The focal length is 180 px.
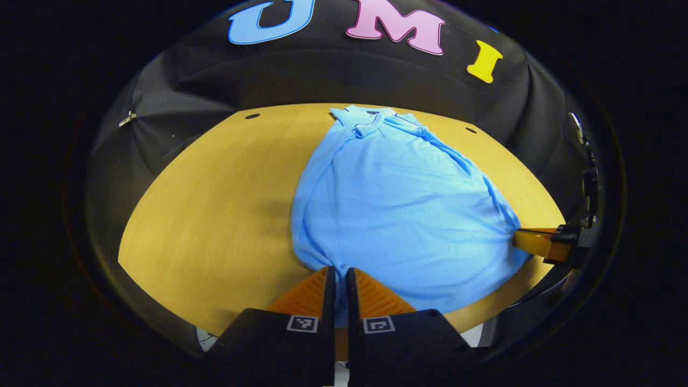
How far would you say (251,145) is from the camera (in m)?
0.31

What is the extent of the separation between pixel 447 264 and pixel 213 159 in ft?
1.43

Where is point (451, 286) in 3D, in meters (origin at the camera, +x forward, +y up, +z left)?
(0.128, -0.101, -0.104)

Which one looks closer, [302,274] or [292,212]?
[302,274]

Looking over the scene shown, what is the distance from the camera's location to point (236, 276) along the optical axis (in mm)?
129

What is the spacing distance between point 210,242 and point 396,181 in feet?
0.86

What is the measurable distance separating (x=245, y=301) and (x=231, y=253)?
0.06 metres

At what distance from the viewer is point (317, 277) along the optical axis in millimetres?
115

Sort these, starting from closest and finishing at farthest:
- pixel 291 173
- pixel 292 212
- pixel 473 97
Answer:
pixel 292 212, pixel 291 173, pixel 473 97

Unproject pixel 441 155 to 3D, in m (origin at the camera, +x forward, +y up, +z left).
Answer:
(0.311, 0.098, -0.193)

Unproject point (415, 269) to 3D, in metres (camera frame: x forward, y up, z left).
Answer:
(0.146, -0.079, -0.066)

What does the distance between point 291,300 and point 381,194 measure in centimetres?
17.5

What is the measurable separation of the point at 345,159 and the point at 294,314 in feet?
0.83

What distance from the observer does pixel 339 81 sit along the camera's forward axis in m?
0.47

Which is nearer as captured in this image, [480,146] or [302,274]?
[302,274]

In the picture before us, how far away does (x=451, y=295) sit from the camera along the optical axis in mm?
120

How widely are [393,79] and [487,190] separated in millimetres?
519

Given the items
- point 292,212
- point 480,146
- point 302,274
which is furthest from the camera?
point 480,146

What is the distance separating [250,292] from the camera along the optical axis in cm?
12.0

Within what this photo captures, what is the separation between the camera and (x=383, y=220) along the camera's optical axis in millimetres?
191

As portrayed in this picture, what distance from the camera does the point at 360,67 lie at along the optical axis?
42.1 cm

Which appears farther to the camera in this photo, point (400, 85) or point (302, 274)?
point (400, 85)

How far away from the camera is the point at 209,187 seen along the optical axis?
0.703 feet
